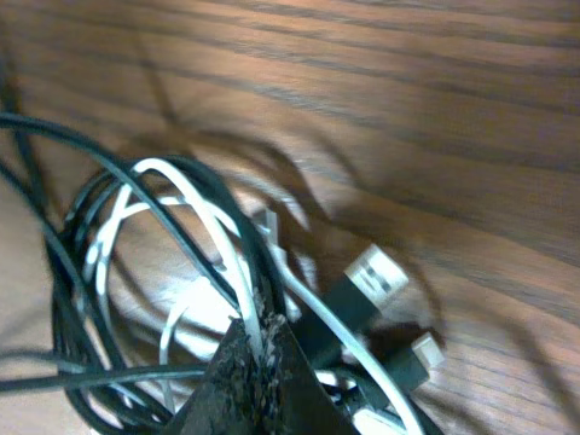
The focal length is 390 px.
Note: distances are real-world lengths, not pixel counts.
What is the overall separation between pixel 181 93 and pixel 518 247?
0.115 m

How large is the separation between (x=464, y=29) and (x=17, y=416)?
23.1cm

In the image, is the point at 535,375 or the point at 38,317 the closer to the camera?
the point at 535,375

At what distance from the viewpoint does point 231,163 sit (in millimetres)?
132

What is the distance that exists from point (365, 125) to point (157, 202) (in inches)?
2.81

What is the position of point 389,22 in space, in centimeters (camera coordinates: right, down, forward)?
(2.9, -5.7, 11.6)

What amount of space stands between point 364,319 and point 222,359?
2.36 inches

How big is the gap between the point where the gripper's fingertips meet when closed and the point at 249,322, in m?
0.009

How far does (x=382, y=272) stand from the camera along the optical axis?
0.400ft

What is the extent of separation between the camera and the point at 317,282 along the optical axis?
130 millimetres

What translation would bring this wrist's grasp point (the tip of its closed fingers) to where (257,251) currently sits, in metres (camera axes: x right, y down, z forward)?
(0.001, -0.025, 0.017)

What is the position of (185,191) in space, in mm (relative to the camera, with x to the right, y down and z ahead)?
(-33, -8, 119)

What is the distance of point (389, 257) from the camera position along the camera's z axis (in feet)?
0.407

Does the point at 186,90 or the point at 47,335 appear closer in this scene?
the point at 186,90

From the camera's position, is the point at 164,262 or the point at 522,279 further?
the point at 164,262

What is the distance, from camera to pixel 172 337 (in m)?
0.144

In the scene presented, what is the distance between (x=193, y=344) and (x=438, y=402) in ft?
0.273

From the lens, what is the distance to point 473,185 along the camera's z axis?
117mm

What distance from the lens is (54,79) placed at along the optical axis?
143 mm

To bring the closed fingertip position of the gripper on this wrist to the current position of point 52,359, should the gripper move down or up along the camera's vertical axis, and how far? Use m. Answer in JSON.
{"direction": "down", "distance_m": 0.022}

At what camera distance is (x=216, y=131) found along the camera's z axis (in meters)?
0.131

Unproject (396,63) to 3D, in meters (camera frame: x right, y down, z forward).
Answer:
(0.031, -0.045, 0.117)

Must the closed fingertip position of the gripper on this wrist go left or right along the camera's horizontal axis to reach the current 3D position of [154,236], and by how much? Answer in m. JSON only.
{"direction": "left", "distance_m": 0.040}

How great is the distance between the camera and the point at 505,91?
0.369 feet

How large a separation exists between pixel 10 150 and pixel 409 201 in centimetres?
15.7
